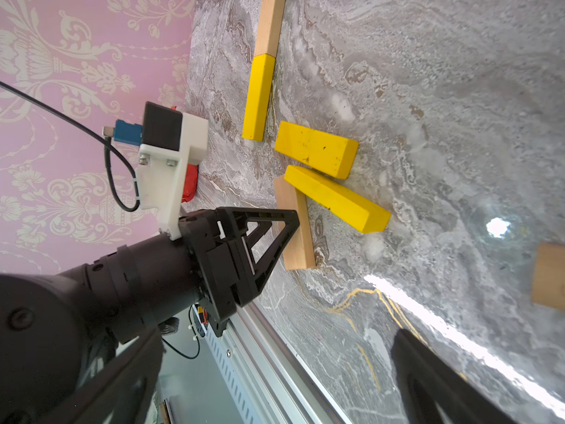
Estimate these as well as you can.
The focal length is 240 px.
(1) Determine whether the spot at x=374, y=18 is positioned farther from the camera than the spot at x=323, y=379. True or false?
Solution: false
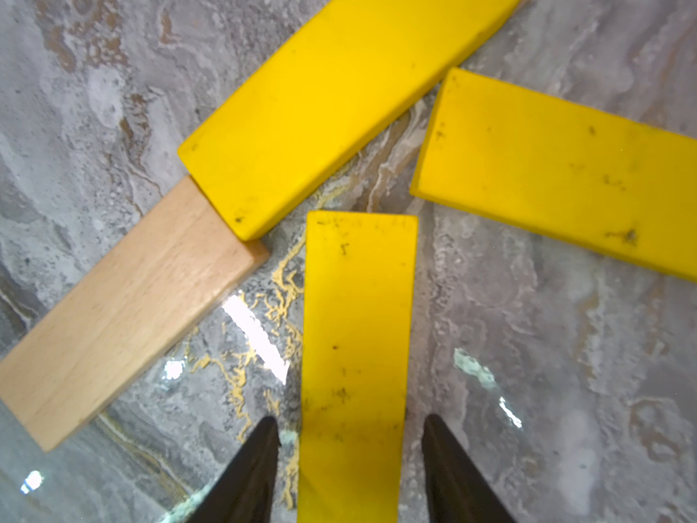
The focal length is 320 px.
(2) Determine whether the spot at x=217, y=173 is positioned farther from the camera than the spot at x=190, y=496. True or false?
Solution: false
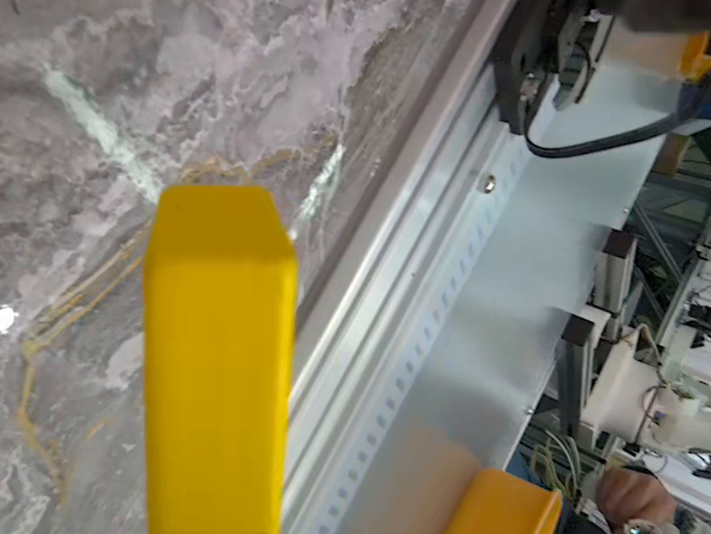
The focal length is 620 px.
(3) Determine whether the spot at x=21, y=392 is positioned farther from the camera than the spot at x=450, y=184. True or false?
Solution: false
